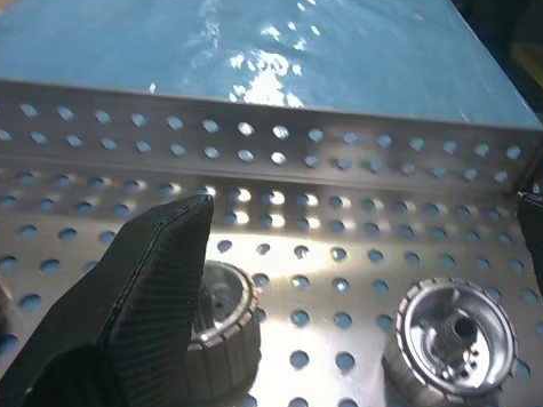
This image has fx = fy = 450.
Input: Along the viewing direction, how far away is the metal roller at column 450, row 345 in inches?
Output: 5.2 inches
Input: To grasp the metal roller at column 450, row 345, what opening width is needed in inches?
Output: 1.6 inches
